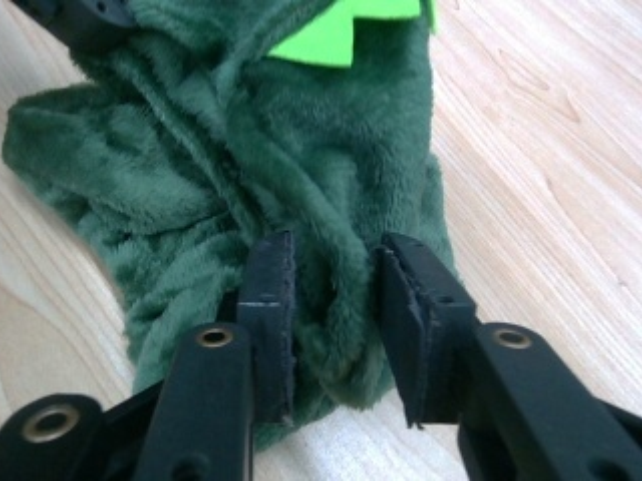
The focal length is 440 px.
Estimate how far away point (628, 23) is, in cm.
28.8
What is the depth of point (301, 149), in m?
0.128
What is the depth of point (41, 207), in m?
0.168
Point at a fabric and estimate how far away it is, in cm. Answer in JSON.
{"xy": [215, 145], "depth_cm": 14.0}
